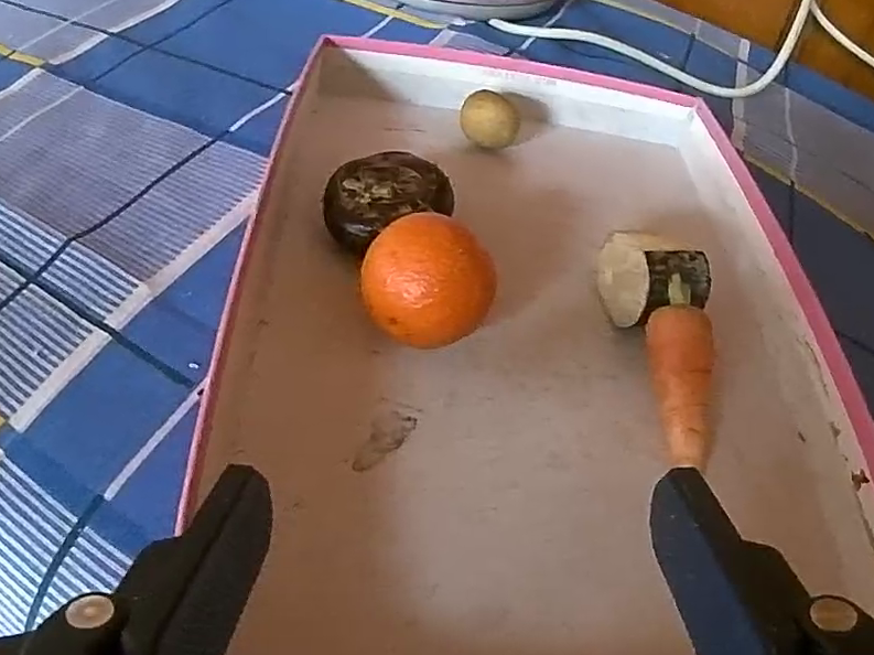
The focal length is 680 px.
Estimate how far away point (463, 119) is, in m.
0.285
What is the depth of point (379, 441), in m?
0.182
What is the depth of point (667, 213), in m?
0.284
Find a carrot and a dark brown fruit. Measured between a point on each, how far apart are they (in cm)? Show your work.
Carrot: at (681, 340), depth ≈ 19.6 cm
Dark brown fruit: at (375, 190), depth ≈ 22.3 cm
Difference in the image plane ≈ 10.7 cm
Depth difference = 22.3 - 19.6 = 2.7 cm
Straight-line distance = sqrt(difference in the image plane^2 + depth difference^2) = sqrt(10.7^2 + 2.7^2) = 11.0 cm
